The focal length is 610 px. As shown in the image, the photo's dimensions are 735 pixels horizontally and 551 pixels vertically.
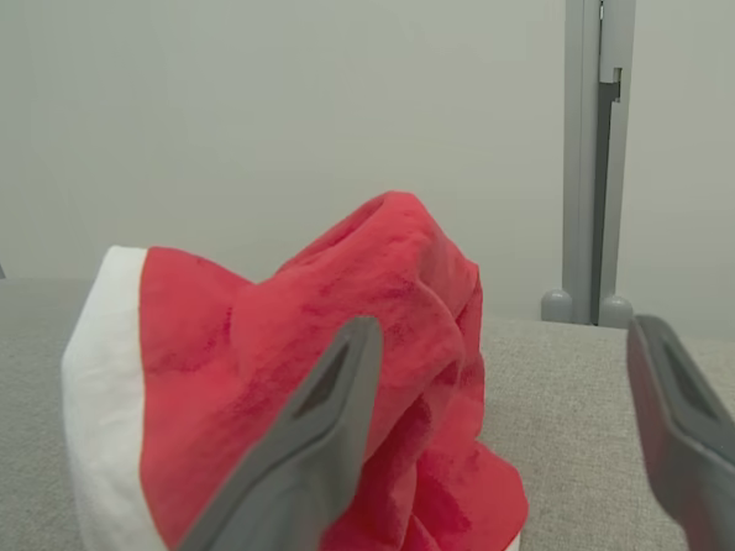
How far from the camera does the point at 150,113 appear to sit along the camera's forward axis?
87.4cm

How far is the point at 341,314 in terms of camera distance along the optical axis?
148mm

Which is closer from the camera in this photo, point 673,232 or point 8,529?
point 8,529

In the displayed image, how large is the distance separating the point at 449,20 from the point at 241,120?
0.991 ft

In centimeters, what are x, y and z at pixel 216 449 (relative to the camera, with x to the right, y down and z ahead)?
(-3.2, 3.8, 14.3)

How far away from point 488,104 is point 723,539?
0.647 m

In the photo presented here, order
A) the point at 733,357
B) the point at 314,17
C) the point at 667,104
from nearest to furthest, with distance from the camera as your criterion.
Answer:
the point at 733,357 < the point at 667,104 < the point at 314,17

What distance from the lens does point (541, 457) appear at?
10.52 inches

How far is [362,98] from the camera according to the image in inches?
28.67

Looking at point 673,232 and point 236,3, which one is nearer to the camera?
point 673,232

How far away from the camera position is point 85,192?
0.983 meters

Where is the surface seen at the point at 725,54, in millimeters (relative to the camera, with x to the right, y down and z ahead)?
(341, -214, 534)

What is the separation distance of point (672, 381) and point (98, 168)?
979 millimetres

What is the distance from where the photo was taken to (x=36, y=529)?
0.907 feet

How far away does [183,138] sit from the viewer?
2.844 feet

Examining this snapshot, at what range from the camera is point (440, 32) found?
2.157ft

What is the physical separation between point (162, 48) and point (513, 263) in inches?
20.14

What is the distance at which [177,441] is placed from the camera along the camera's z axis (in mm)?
146

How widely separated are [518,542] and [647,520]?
0.056 metres

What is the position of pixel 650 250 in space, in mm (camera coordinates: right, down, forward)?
(315, -29, 641)

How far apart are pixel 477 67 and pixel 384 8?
120mm

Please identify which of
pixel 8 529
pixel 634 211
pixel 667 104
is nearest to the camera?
pixel 8 529

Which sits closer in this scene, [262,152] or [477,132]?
[477,132]
